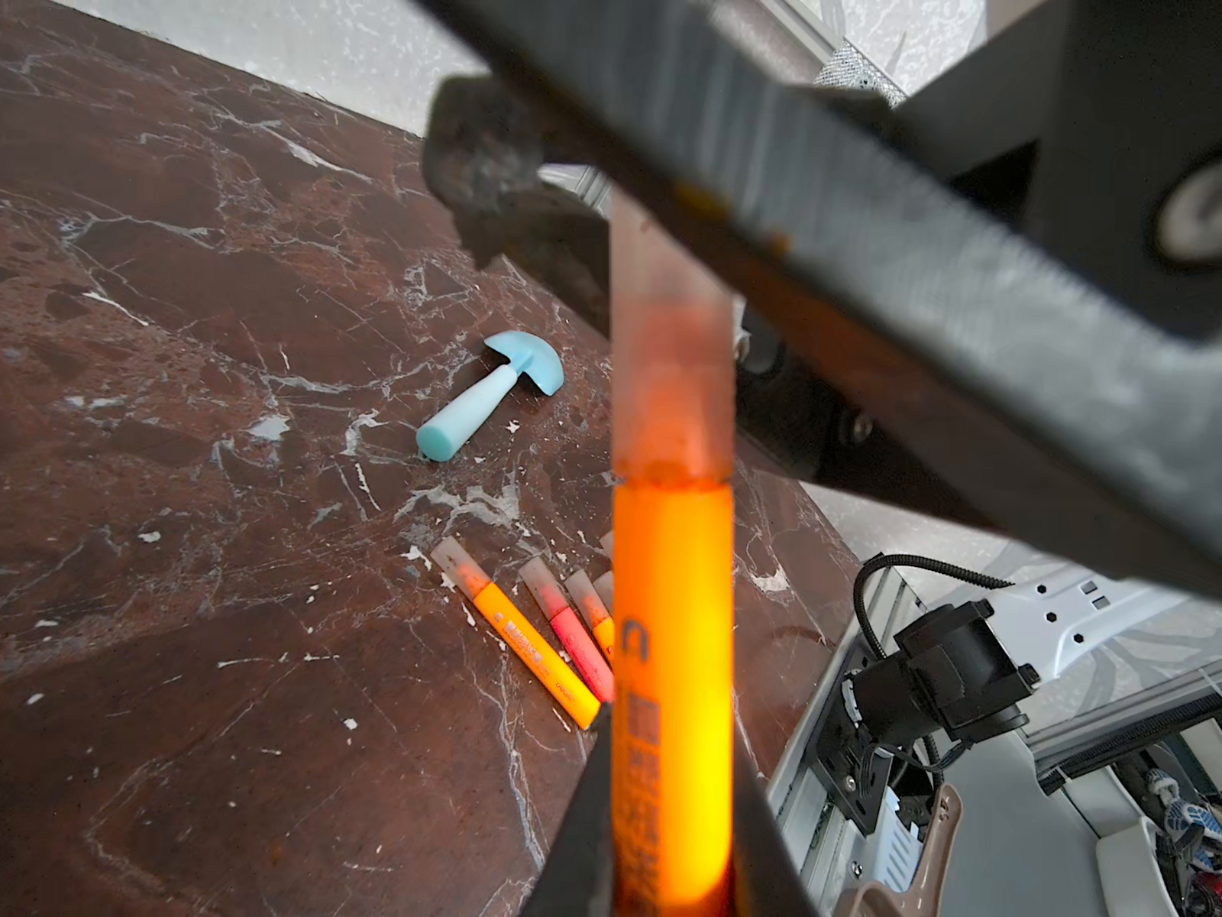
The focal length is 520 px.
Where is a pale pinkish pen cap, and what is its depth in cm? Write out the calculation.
Position in the image: (448, 552)
Opposite edges: (439, 543), (481, 590)
Size in pixels = sqrt((481 - 439)^2 + (590 - 543)^2) = 63 px
Actual size: about 3.5 cm
Depth = focal length * actual size / size in pixels = 520 * 3.5 / 63 = 28.9 cm
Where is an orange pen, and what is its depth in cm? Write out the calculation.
Position in the image: (683, 523)
Opposite edges: (617, 555), (731, 555)
Size in pixels = 731 - 617 = 114 px
Actual size: about 1.3 cm
Depth = focal length * actual size / size in pixels = 520 * 1.3 / 114 = 5.9 cm
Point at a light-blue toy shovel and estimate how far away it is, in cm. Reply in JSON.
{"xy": [525, 348], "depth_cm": 44.8}
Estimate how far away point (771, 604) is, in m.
0.496
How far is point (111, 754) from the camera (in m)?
0.179
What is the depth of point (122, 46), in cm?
38.2
